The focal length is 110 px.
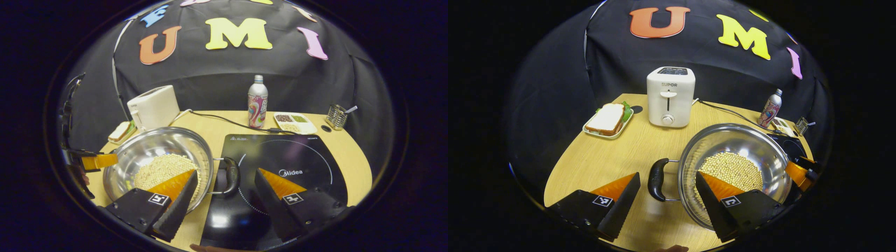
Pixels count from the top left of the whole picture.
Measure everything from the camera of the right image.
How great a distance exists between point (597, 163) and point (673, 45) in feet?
1.942

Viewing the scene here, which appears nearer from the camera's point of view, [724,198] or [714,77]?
[724,198]

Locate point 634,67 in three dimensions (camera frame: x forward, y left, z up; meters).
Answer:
(0.467, 0.186, 0.356)

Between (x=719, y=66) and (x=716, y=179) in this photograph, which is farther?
(x=719, y=66)

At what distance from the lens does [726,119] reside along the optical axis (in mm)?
376

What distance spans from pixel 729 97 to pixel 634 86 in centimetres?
52.4

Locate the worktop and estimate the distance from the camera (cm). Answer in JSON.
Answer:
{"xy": [612, 154], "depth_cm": 23.8}

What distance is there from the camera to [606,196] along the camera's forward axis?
0.242ft

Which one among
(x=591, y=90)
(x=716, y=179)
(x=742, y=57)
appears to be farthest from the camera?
(x=591, y=90)

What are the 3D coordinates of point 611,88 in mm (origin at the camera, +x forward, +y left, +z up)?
(547, 347, 264)

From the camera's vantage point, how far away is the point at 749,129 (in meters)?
0.221

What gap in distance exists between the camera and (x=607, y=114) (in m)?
0.291

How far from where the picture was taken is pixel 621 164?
0.222 m

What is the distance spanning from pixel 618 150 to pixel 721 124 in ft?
0.829

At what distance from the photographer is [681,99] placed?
0.260 meters

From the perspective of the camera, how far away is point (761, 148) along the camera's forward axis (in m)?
0.212

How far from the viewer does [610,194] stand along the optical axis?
7.9 centimetres

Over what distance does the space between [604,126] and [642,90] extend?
1.230 feet
